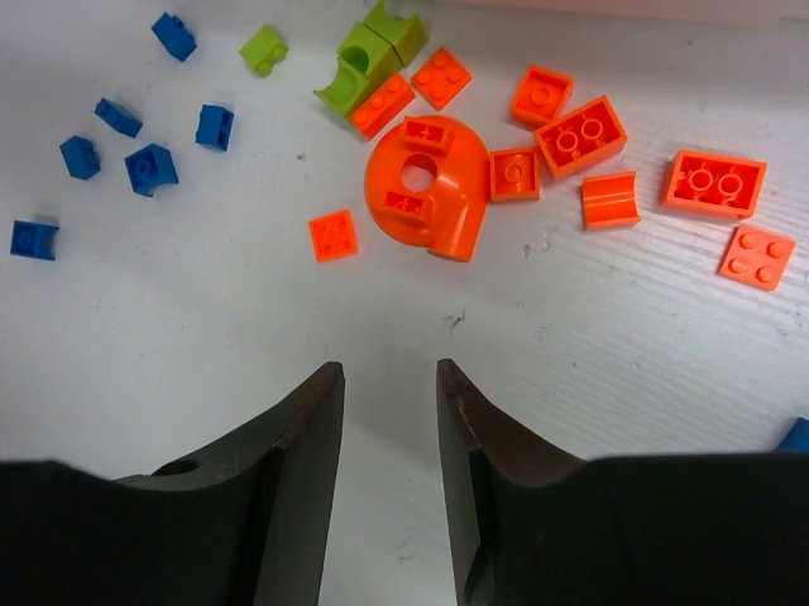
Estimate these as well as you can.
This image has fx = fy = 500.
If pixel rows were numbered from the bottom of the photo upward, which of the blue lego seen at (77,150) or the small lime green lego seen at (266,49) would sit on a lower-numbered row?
the blue lego
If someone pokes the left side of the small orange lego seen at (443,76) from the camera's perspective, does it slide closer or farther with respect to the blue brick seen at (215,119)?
farther
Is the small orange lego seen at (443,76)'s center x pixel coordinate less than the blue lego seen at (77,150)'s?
no
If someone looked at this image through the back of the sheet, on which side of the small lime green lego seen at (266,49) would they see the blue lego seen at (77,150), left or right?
right
